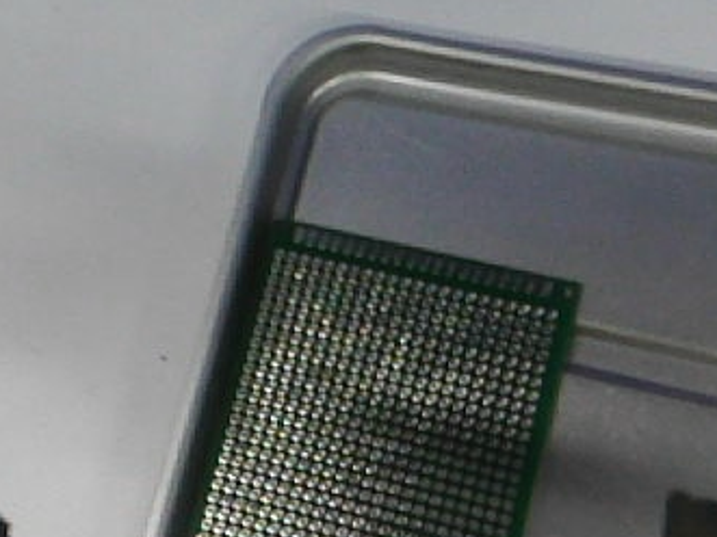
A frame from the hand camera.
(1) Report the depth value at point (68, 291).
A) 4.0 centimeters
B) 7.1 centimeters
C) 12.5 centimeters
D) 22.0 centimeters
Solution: D)
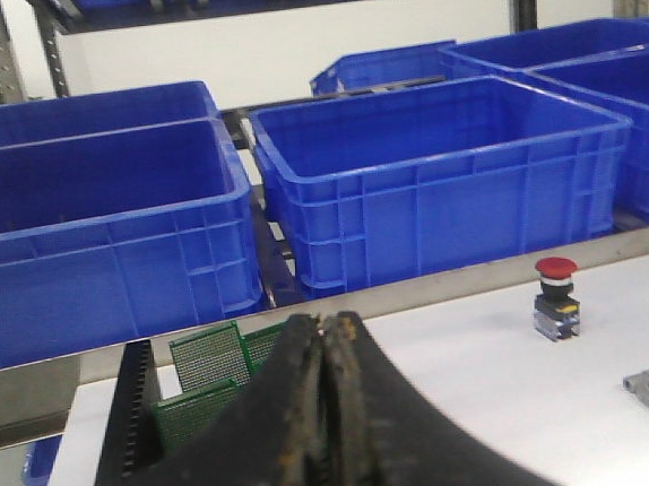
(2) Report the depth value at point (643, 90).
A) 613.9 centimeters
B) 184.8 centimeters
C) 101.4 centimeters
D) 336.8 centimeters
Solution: C)
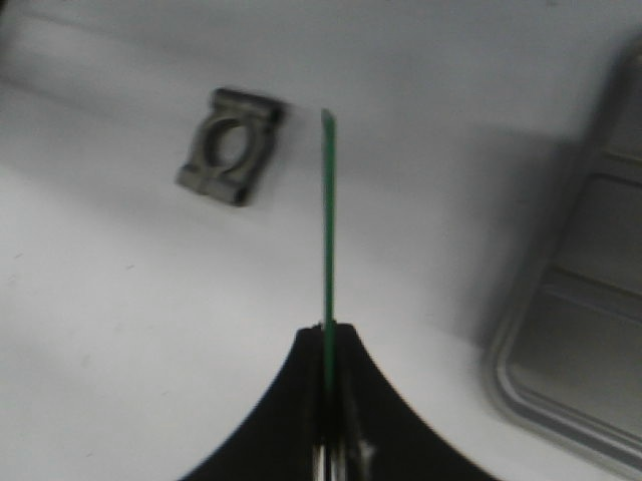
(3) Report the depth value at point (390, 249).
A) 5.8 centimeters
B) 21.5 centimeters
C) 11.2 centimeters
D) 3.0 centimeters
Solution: B)
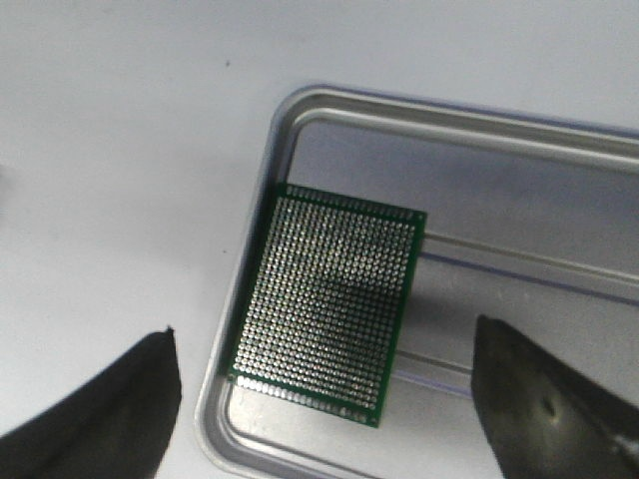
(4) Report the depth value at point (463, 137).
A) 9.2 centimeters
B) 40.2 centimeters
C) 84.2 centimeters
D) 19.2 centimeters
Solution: D)
